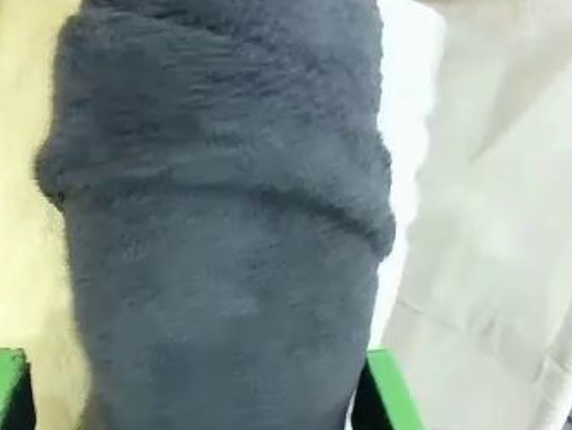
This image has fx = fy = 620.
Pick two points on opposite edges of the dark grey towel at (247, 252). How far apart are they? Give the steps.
Actual size: about 6.5 cm
Edge pixels: (71, 263), (390, 244)
Size in pixels = sqrt((390 - 71)^2 + (263 - 244)^2) = 320 px
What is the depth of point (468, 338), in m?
0.23
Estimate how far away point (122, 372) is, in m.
0.12
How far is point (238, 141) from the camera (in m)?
0.11
